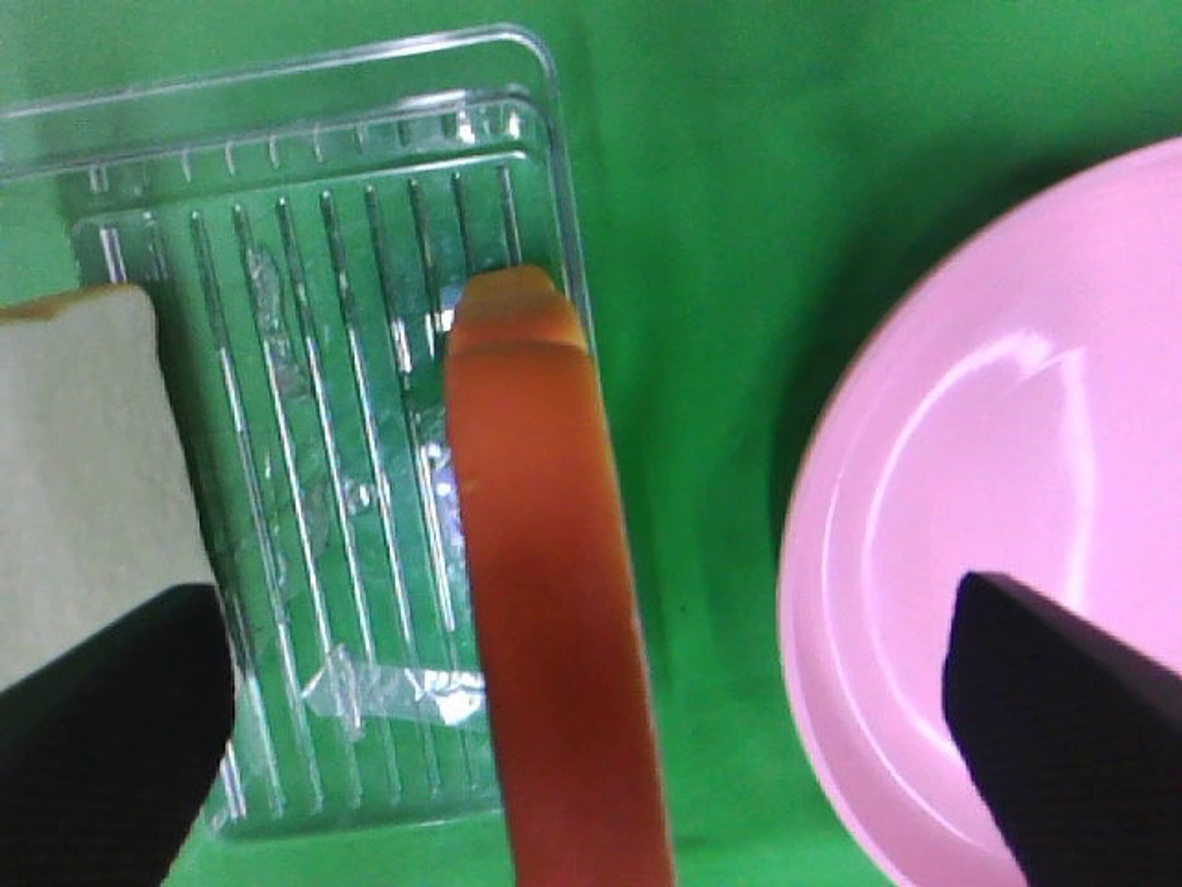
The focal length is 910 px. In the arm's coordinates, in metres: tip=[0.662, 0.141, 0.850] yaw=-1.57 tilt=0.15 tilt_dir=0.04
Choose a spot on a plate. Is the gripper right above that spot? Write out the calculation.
Plate: pixel (1000, 433)
Spot straight below the gripper: (586, 642)
Error right in the image ~ 0.103 m
Error up in the image ~ 0.004 m
Image right, in the arm's axes = (cos(yaw), sin(yaw)) = (cos(-1.57), sin(-1.57)) = (0.001, -1.000)
Image up, in the arm's axes = (-sin(yaw), cos(yaw)) = (1.000, 0.001)
Move = error right * image right + error up * image up = 0.103 * (0.001, -1.000) + 0.004 * (1.000, 0.001) = (0.004, -0.103) m
Target = tip + move = (0.662, 0.141) + (0.004, -0.103) = (0.666, 0.038) m
Length of the move = sqrt(0.004**2 + (-0.103)**2) = 0.103 m
Lined up (within 0.02 m)? 0.103 >= 0.02, so no
